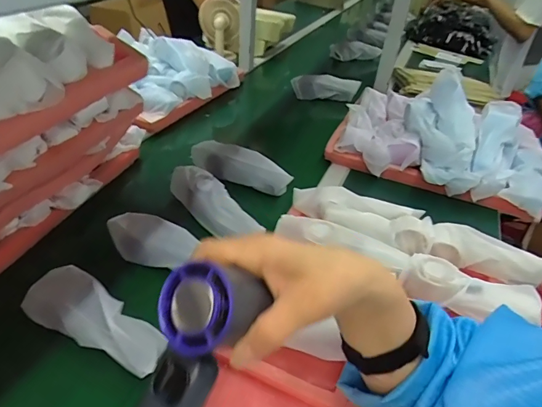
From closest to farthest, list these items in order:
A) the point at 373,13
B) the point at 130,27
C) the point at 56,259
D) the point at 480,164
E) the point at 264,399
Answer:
1. the point at 264,399
2. the point at 56,259
3. the point at 480,164
4. the point at 130,27
5. the point at 373,13

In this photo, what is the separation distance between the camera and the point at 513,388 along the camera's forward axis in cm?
27.9

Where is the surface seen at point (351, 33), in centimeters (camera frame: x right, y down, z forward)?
(31.5, -66.5, 152.3)

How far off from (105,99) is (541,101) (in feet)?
4.10

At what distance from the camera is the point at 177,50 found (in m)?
1.01

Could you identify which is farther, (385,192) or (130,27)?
(130,27)

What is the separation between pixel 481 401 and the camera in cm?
28.3

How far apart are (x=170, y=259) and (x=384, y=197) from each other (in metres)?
0.51

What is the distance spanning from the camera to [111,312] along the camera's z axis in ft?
1.48

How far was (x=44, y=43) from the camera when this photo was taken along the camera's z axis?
1.583 feet

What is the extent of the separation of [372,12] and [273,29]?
38.72 inches

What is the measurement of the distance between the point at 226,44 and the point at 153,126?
1.787 feet

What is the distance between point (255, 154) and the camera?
0.73 m

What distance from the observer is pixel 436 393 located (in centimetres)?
31.2

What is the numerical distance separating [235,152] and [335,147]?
0.22 metres

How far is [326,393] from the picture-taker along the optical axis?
1.349ft

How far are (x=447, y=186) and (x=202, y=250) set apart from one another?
0.64 meters

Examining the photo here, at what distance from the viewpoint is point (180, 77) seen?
95.3cm

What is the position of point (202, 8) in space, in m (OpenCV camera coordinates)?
(-0.213, -0.604, 1.205)

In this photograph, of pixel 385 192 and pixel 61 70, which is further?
pixel 385 192

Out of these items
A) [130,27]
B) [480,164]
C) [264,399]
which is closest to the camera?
[264,399]

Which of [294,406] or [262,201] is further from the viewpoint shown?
[262,201]

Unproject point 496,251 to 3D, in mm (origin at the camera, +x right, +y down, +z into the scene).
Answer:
(314, 66, 541)
